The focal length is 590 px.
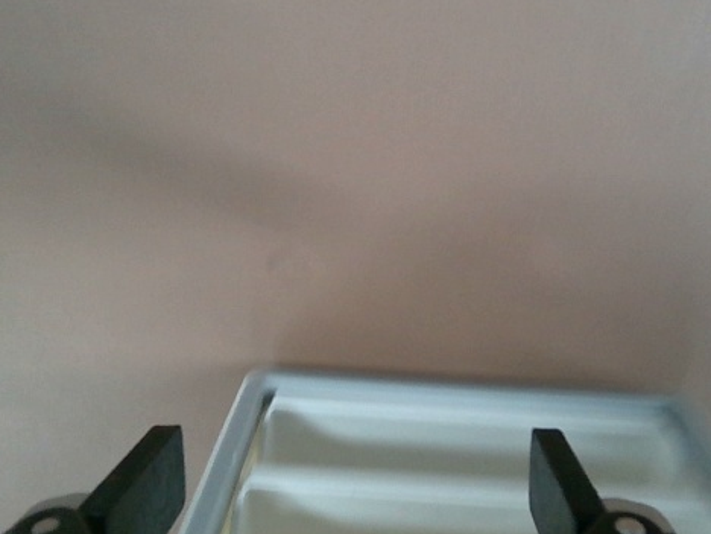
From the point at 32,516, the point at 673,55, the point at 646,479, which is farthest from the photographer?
the point at 646,479

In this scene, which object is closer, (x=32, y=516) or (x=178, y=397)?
(x=32, y=516)

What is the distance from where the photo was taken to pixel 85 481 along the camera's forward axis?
1.497 feet

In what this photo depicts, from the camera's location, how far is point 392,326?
375 millimetres

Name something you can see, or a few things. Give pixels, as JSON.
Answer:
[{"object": "cabinet", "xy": [465, 475]}]

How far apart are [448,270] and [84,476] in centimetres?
31.5

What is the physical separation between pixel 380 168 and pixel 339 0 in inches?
3.59

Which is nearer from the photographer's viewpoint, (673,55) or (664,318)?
(673,55)

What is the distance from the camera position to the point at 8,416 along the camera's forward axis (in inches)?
17.19

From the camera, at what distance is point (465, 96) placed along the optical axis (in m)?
0.311

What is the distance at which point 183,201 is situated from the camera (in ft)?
1.162

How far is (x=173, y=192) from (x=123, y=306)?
89 millimetres

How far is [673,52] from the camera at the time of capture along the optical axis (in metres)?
0.290

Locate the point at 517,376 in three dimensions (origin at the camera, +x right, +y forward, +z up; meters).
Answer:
(0.106, 0.382, -0.071)

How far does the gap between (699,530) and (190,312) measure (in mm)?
319

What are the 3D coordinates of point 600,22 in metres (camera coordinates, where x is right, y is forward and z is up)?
(0.126, 0.288, 0.126)

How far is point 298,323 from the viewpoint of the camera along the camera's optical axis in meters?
0.381

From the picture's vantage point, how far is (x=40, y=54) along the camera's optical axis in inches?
12.85
